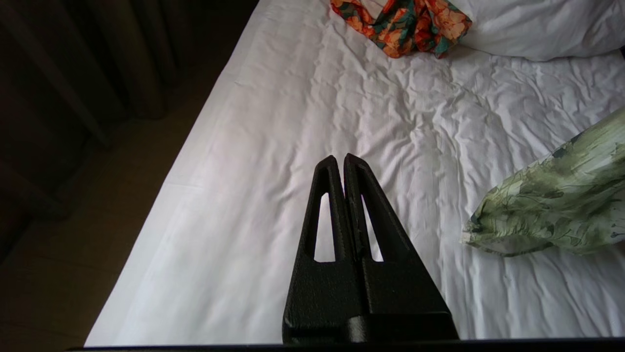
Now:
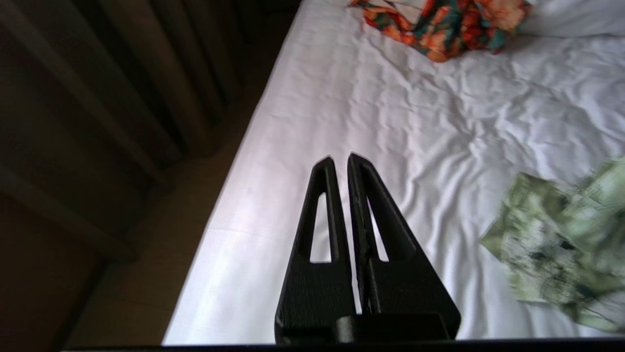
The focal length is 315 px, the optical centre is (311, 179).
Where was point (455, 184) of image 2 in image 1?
[395, 164]
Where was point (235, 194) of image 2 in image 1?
[196, 152]
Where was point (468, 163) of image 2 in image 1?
[407, 147]
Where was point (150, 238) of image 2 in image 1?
[84, 197]
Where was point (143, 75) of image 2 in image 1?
[91, 20]
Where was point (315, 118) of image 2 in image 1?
[277, 91]
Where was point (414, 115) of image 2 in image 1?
[367, 101]
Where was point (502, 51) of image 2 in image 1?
[444, 57]
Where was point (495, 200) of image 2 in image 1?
[425, 180]
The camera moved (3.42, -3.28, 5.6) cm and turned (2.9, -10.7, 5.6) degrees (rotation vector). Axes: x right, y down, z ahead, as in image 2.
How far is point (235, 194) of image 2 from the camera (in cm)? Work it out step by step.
In image 1: (196, 152)
Lens distortion: small
Corrected for the turn = (196, 152) rotated by (-2.9, 10.7, -5.6) degrees = (258, 177)
Shift in x = 258 - 235 = 23 px
Pixels from centre = 258 - 311 = -53 px
Depth = (focal length * move right - pixels from centre * move ahead) / shift = (315 * 3.42 - (-53) * 5.6) / 23 = (1077.3 - (-296.8)) / 23 = 1374.1 / 23 = 59.7 cm
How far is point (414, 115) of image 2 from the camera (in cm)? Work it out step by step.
In image 1: (367, 101)
Lens distortion: small
Corrected for the turn = (367, 101) rotated by (-2.9, 10.7, -5.6) degrees = (422, 106)
Shift in y = 106 - 115 = -9 px, too small to triangulate
Depth by eye: about 68.5 cm
